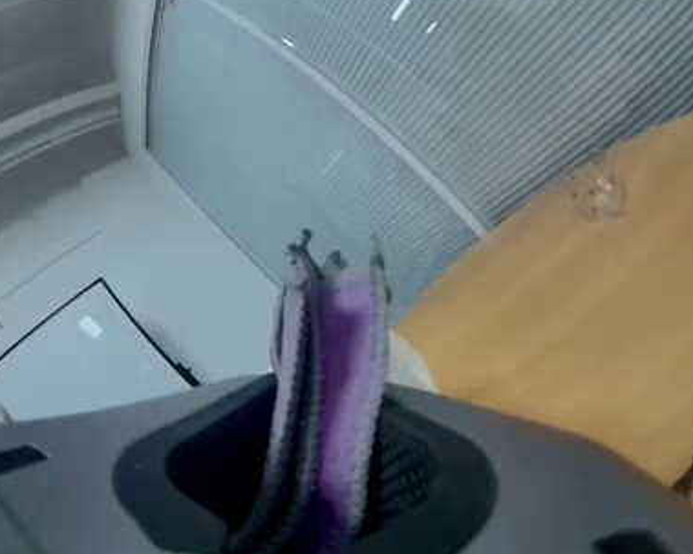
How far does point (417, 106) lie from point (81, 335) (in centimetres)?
161.9

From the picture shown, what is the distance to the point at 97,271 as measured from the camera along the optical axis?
1264 mm

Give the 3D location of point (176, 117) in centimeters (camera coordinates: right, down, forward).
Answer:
(-89.3, -82.8, 113.8)

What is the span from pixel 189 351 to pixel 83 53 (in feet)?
6.905

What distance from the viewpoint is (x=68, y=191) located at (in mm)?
1290

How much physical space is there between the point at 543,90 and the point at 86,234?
2.268 metres

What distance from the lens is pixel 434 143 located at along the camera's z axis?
2.366 ft

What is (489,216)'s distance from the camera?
78.4 cm

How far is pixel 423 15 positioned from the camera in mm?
501

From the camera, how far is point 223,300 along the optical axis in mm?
1517

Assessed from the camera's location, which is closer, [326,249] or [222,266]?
[326,249]

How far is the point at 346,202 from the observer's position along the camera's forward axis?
0.994 metres

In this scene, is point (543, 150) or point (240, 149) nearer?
point (543, 150)

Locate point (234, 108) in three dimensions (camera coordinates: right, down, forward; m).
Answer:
(-0.453, -0.690, 0.947)

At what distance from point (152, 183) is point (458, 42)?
1965 mm

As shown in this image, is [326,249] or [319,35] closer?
[319,35]

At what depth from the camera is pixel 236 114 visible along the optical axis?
3.147 feet

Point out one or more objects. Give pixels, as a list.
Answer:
- folded purple cloth (339, 357)
